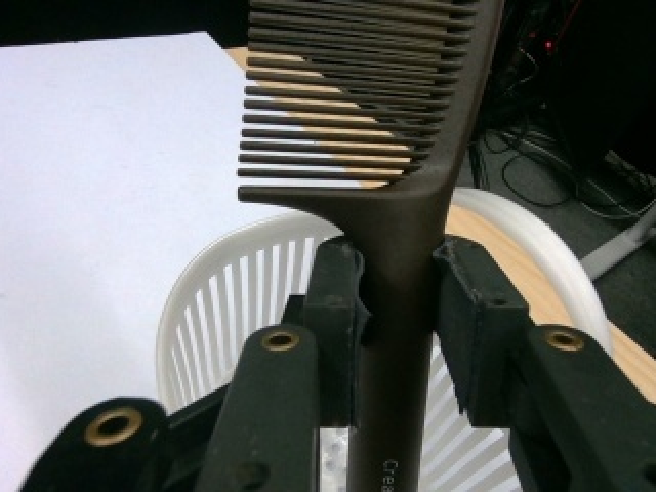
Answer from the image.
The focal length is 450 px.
Query: Is the distance from the camera to pixel [620, 109] greater than the distance to the dark brown plastic comb at [388, 132]? Reply YES or NO.
Result: YES.
Query: Can you tell how far pixel [333, 138] is from the camera?
Result: 0.083 m.
Query: Which is nearer to the camera, would you say: pixel [3, 437] or pixel [3, 76]?
Result: Pixel [3, 437].
Query: What's the camera depth reading for pixel [7, 240]?
Result: 0.256 m.
Query: depth of pixel [130, 23]
Result: 0.667 m.
Query: What's the distance from my viewpoint to pixel [478, 68]?
Result: 0.078 m.
Query: what is distance between the dark brown plastic comb at [388, 132] and pixel [130, 23]
Result: 0.722 m.
